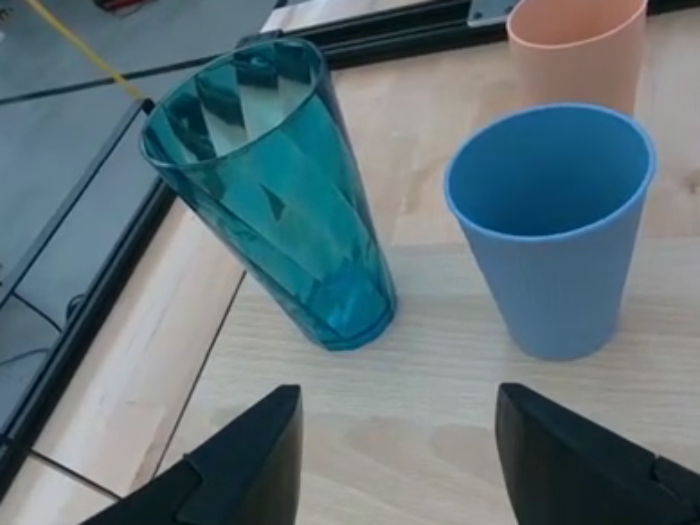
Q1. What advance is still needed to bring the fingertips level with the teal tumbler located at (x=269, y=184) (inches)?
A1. about 5.9 in

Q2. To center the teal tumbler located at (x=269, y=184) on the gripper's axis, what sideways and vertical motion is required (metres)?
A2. 0.044 m left / 0.023 m up

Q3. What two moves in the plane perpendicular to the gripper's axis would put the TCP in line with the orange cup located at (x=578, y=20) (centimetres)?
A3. 13.4 cm right / 10.5 cm up

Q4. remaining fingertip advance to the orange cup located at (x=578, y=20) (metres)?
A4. about 0.309 m

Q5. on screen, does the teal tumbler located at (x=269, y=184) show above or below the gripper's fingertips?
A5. above

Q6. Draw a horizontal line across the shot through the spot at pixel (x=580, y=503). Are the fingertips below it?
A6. no

